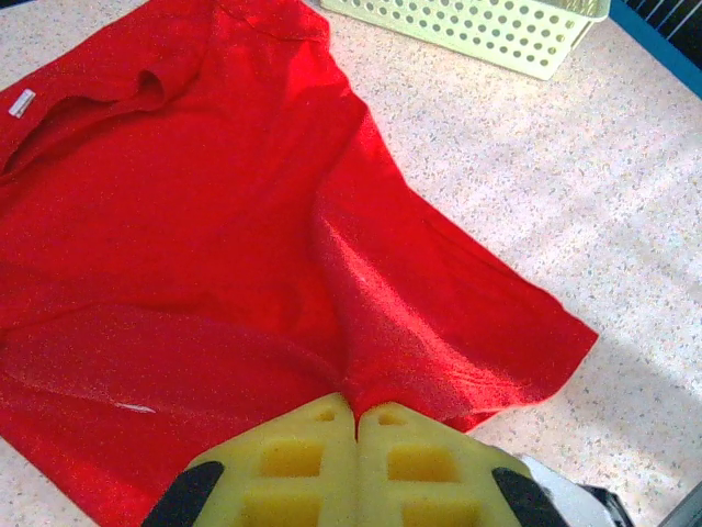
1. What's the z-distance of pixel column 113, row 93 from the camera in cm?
Around 36.8 cm
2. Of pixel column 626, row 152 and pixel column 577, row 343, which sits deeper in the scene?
Pixel column 626, row 152
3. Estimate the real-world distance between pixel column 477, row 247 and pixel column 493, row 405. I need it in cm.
Around 13.0 cm
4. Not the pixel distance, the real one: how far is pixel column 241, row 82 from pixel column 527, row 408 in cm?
Around 37.3 cm
